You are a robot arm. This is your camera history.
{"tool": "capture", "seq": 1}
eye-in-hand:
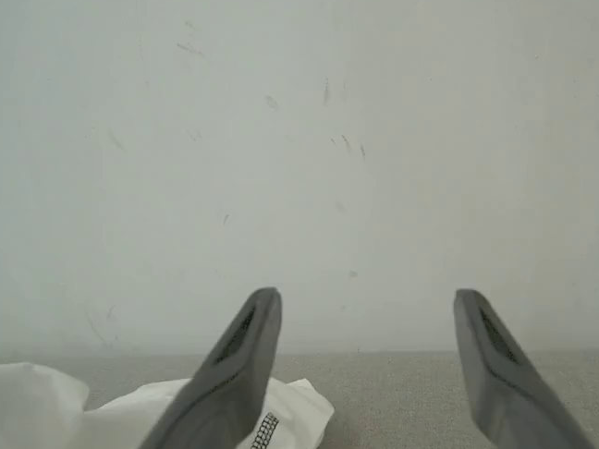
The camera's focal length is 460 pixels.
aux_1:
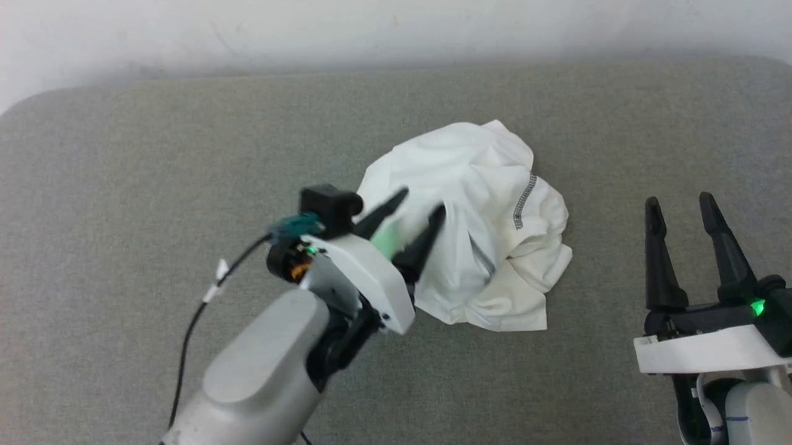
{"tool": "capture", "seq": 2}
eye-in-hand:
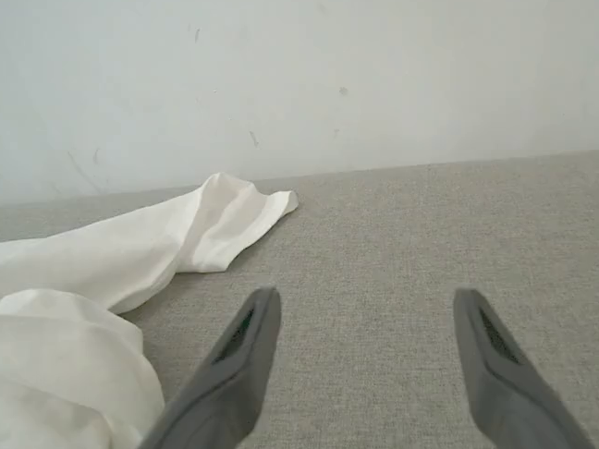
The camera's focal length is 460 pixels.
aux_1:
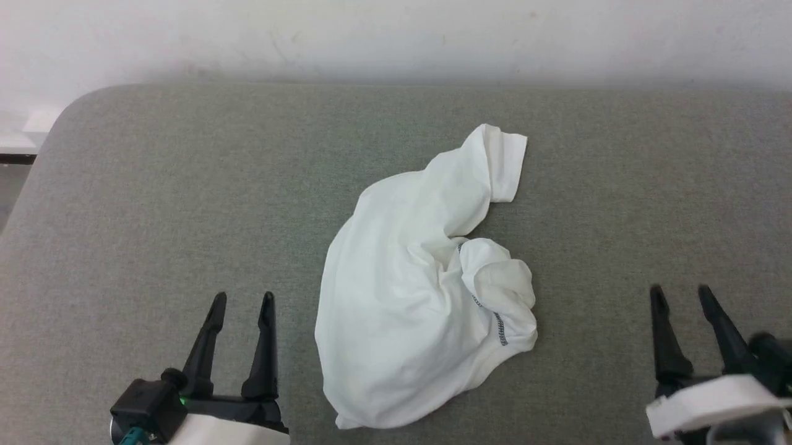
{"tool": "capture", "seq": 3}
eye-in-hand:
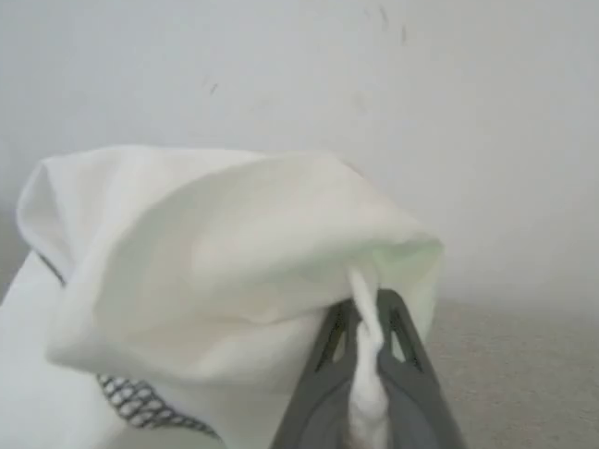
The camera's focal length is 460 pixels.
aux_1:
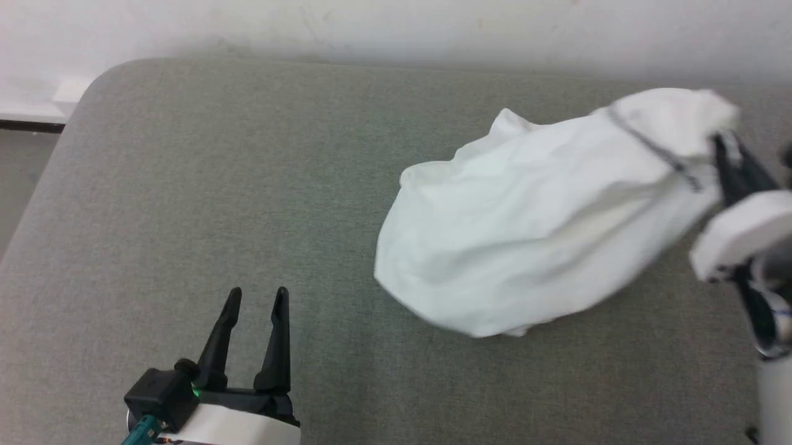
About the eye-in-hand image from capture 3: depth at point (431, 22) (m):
0.35
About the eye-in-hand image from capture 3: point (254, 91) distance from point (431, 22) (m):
0.17
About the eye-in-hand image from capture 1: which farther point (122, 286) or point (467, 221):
point (122, 286)
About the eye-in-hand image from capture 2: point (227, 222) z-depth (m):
0.35
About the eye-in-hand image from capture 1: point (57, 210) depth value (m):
0.63
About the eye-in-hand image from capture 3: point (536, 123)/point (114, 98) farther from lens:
point (114, 98)
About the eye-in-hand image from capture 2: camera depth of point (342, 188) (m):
0.40
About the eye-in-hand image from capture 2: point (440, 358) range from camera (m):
0.22
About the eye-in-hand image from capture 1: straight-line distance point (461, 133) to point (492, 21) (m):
0.11
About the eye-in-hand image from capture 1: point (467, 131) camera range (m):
0.46
